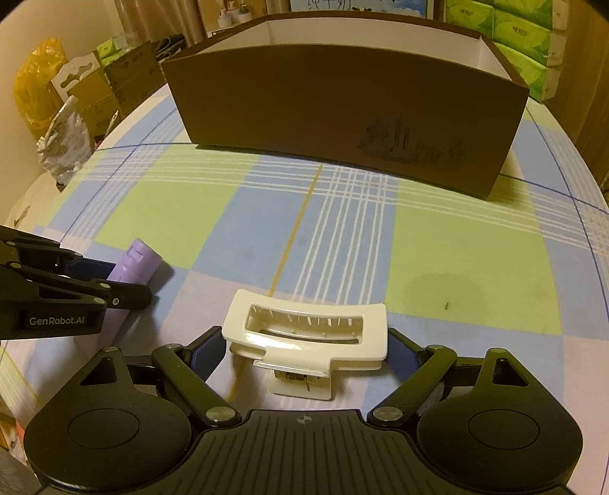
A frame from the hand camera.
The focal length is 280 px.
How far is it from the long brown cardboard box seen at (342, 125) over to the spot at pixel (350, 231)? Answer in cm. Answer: 9.5
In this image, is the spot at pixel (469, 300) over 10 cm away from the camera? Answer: yes
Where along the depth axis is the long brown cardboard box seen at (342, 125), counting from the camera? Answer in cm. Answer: 22.5
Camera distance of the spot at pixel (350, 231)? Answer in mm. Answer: 218
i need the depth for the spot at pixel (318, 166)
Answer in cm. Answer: 26.7
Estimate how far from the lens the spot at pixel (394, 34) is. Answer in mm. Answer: 298
